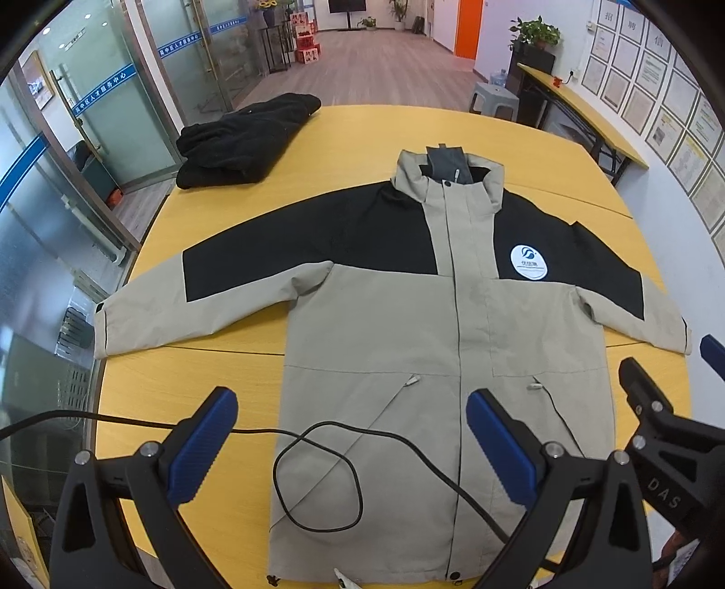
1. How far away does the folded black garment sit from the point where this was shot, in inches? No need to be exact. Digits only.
21
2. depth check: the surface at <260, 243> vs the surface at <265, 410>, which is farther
surface at <260, 243>
